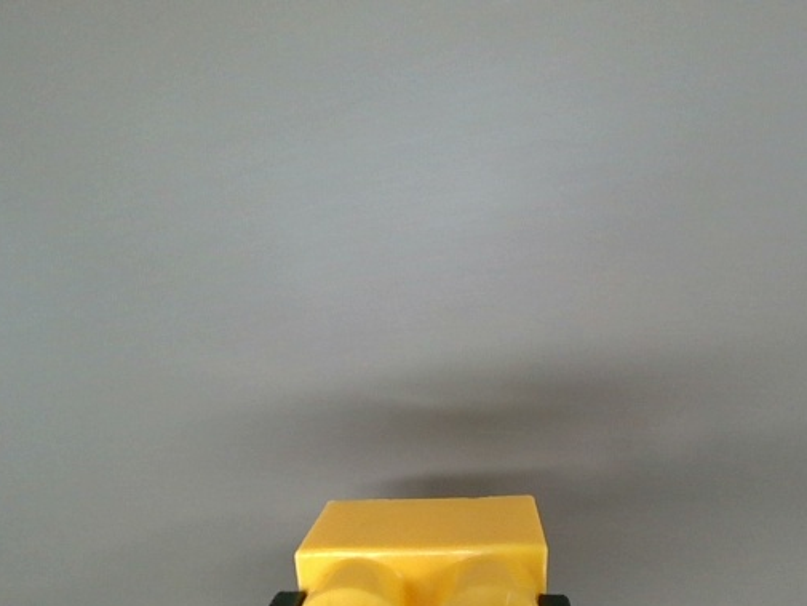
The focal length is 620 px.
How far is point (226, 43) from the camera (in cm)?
23.1
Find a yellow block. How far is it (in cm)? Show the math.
Position in the image: (411, 579)
Edge pixels: (308, 599), (538, 594)
Size in pixels = sqrt((538 - 308)**2 + (599 - 594)**2) = 230 px
Actual size ~ 5.5 cm
Depth = focal length * actual size / size in pixels = 620 * 5.5 / 230 = 14.8 cm
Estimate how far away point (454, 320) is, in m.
0.25
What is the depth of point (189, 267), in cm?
24.4
